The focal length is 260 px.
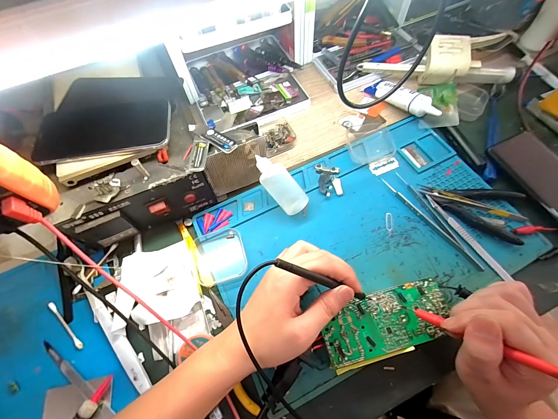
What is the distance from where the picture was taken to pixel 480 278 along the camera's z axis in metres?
0.299

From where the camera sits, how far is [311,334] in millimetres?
220

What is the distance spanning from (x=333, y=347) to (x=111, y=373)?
0.233m

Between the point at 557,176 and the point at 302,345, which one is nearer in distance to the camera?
the point at 302,345

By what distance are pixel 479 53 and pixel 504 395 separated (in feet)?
1.713

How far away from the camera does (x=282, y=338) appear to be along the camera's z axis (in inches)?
8.62

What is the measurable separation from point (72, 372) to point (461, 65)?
2.132ft

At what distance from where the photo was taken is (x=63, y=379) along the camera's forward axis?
276mm

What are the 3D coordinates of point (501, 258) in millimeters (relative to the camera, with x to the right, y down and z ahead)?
(258, 57, 305)

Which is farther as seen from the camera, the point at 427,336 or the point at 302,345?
the point at 427,336

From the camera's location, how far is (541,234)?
1.028ft

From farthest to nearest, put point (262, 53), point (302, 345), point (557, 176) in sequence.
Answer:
point (262, 53)
point (557, 176)
point (302, 345)

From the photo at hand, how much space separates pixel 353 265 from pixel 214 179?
202 mm

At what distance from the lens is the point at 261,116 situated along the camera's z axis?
44.1 cm

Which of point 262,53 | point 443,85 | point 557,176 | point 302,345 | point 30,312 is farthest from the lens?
point 262,53

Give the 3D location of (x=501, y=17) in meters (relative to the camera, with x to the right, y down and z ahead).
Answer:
(0.392, -0.337, 0.464)

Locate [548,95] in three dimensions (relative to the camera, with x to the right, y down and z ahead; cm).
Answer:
(41.5, -17.5, 40.6)

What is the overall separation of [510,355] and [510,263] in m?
0.148

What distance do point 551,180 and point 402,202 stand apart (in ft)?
0.785

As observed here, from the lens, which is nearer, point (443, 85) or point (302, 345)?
point (302, 345)

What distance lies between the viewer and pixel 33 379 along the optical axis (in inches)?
10.94

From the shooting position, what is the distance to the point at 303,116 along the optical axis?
43.5 cm

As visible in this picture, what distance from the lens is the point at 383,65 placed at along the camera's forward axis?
1.437ft
